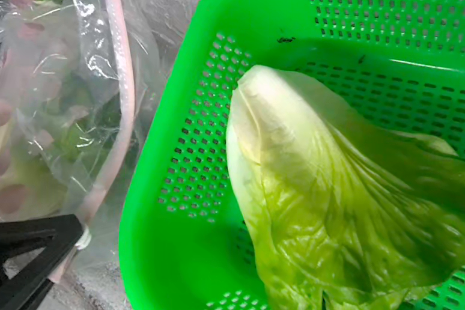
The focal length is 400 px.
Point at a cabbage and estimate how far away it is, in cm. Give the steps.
Location: (360, 206)
Opposite edges: (244, 219), (454, 151)
Size in the image = √((454 - 244)² + (219 - 151)²) = 221 px
Real size ≈ 13.8 cm
Depth = focal length × real size / size in the image = 400 × 13.8 / 221 = 25.0 cm
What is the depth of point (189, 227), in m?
0.313
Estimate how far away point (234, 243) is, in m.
0.337
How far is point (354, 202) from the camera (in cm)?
23.1
